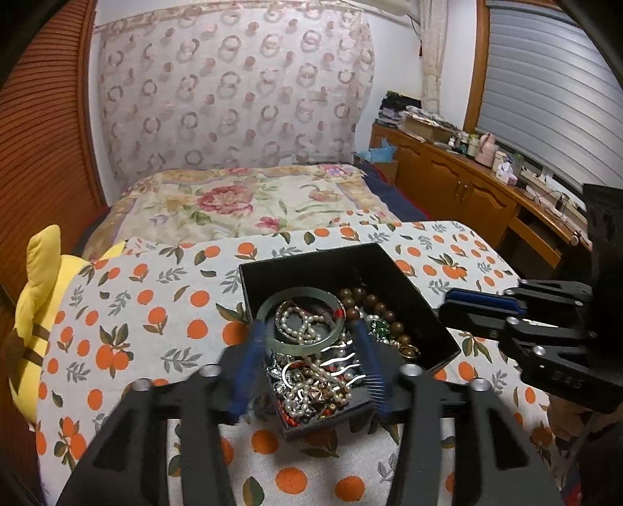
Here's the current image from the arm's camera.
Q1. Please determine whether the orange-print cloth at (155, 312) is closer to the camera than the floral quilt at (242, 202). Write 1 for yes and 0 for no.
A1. 1

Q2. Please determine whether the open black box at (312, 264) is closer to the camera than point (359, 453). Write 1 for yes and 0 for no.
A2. 0

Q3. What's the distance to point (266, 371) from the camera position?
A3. 12.3 cm

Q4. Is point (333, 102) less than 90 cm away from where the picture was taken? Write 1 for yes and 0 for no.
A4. 0

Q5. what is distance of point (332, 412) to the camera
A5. 15.0 cm

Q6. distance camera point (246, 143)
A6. 172.5 cm

